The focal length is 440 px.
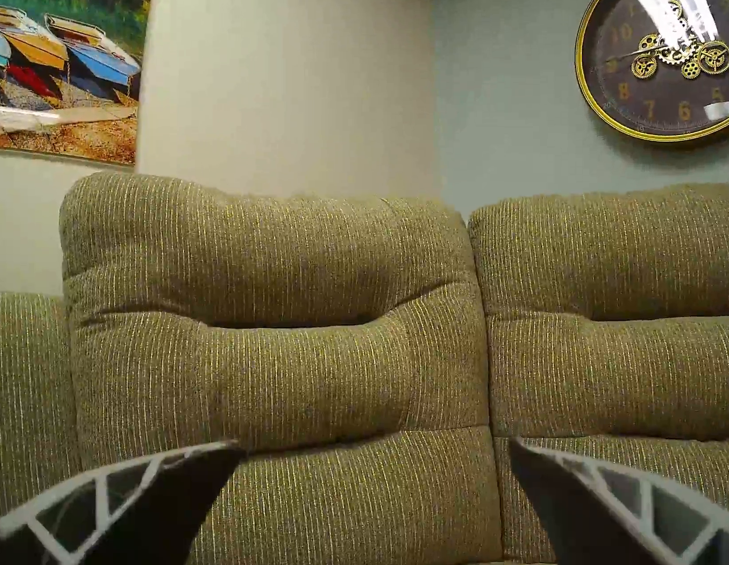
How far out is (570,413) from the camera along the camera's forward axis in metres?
0.65

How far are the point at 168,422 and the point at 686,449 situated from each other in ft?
2.49

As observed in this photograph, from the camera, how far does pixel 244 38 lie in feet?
4.10

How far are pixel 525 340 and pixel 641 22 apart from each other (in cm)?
111.3

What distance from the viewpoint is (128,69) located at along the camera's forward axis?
1.02m

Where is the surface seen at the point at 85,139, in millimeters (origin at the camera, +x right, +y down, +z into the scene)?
(-633, -334, 947)

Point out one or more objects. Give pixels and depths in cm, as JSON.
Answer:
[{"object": "wall clock", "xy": [677, 44], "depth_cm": 108.7}]

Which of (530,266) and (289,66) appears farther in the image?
(289,66)

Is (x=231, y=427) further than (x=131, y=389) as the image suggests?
Yes

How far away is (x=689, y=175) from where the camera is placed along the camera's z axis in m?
1.09

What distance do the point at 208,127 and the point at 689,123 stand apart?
1282 mm

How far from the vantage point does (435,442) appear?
0.64 metres

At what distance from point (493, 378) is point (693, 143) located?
36.15 inches

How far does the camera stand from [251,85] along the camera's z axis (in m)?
1.25

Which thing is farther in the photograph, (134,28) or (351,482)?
(134,28)

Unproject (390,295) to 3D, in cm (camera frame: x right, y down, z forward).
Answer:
(4.6, 1.9, 76.0)

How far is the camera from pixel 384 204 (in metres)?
0.83

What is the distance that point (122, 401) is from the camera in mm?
543
